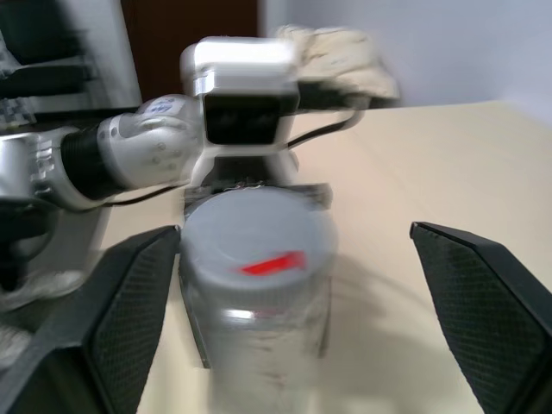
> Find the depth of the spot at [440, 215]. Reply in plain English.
The camera's distance to the spot at [440, 215] comes out to 41.5 centimeters.
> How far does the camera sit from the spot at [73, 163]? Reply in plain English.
The spot at [73, 163] lies at roughly 25.3 centimeters from the camera.
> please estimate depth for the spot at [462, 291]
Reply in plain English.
The spot at [462, 291] sits 7.8 centimeters from the camera.
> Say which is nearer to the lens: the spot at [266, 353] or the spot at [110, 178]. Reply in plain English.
Of the spot at [266, 353] and the spot at [110, 178], the camera is closer to the spot at [266, 353].
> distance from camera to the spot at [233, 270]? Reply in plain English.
The depth of the spot at [233, 270] is 8.8 centimeters.
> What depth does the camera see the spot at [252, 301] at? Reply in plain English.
From the lens, the spot at [252, 301] is about 8.8 centimeters away.
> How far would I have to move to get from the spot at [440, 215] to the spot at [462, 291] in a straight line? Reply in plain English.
The spot at [462, 291] lies at a distance from the spot at [440, 215] of about 37.5 centimeters.
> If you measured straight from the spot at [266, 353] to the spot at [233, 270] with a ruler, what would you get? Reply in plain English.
Measured in 3D, the distance from the spot at [266, 353] to the spot at [233, 270] is 3.2 centimeters.
